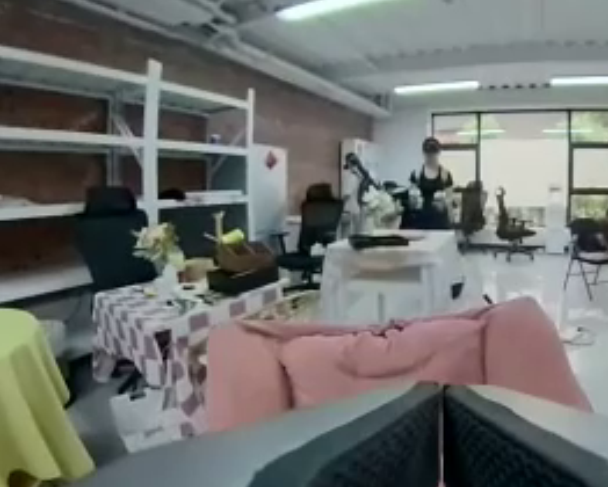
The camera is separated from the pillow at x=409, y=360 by 22.9 in.
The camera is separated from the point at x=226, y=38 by 124.4 in.
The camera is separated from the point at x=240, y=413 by 21.1 in.
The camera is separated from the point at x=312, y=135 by 191.2 in.
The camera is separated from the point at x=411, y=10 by 113.9 in.
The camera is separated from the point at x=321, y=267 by 130.6 in.
